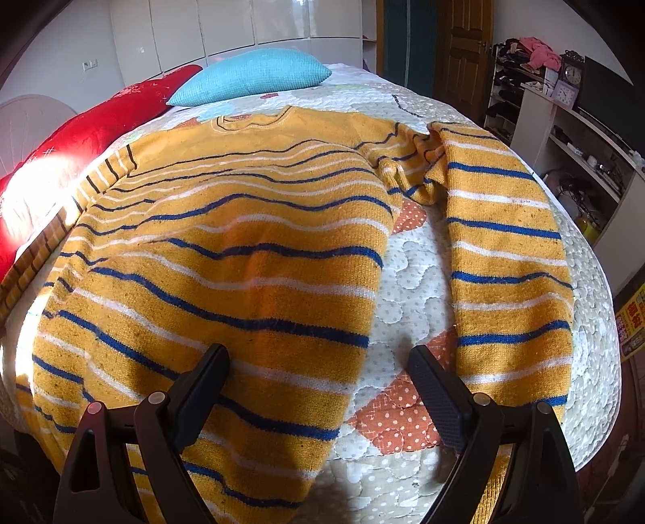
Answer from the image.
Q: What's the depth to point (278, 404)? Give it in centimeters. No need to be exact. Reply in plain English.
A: It's about 10 centimetres away.
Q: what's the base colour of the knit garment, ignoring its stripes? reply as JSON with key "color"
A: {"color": "mustard yellow"}
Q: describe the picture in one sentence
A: A striped long-sleeved sweater is spread out on a bed with a patterned quilt and pillows, with two dark gripper fingers in the foreground and cluttered shelves at the back right.
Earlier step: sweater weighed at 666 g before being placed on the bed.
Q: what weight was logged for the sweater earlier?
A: 666 g
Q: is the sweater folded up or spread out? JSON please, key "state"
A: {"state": "spread out"}
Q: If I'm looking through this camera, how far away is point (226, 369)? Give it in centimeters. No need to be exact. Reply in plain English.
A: Approximately 11 centimetres.
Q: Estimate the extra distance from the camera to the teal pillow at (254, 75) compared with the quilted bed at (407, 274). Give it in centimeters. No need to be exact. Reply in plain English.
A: It's 31 centimetres deeper.
